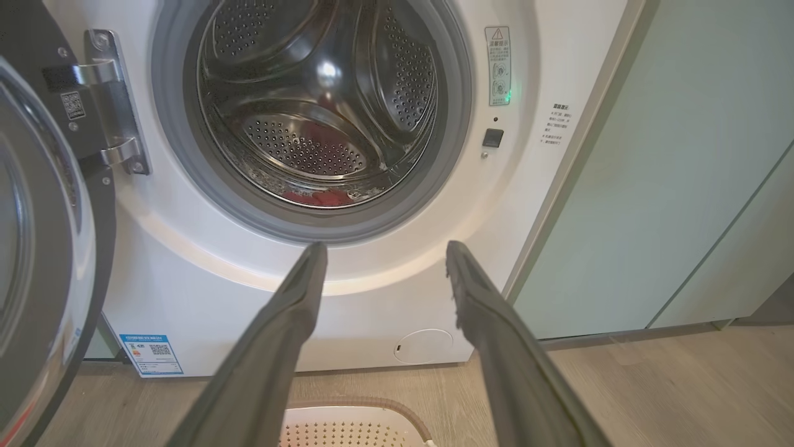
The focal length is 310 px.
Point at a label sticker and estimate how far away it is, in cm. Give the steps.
Location: (497, 33)
Edge pixels: (496, 27), (501, 105)
Apparent size = √((501 - 496)² + (105 - 27)²) = 78 px
True size ≈ 8.0 cm
Distance = focal length · true size / apparent size = 310 · 8.0 / 78 = 31.8 cm
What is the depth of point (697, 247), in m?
0.565
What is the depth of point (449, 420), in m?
0.547
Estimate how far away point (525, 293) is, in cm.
53.3
